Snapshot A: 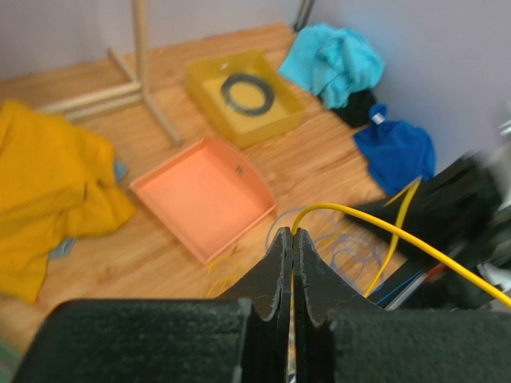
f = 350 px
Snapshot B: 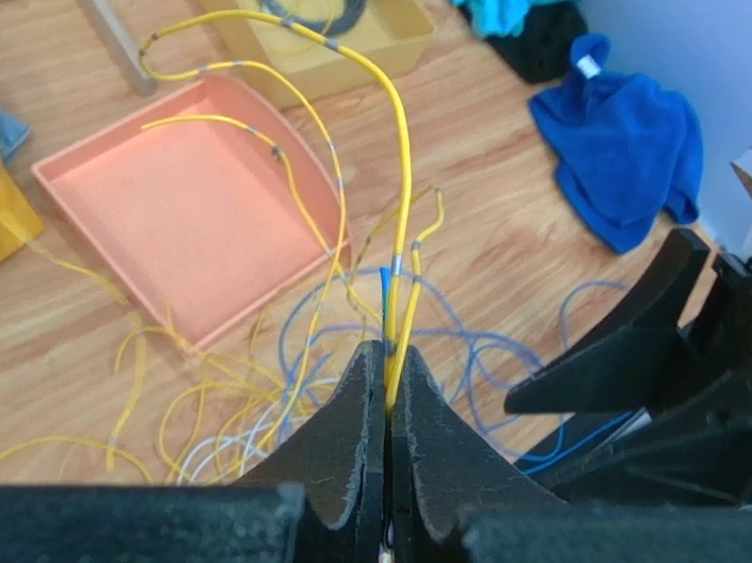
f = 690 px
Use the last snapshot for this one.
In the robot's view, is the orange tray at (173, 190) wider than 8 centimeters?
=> Yes
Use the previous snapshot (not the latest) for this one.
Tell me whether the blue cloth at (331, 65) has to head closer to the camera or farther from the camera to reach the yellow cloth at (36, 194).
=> Closer
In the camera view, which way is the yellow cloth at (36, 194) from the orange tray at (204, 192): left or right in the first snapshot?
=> Left
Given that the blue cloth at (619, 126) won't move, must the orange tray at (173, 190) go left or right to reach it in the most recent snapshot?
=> Right
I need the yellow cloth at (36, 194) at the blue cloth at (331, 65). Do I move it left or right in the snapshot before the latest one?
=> Right
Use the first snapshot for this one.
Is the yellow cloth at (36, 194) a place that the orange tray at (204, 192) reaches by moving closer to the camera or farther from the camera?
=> Closer
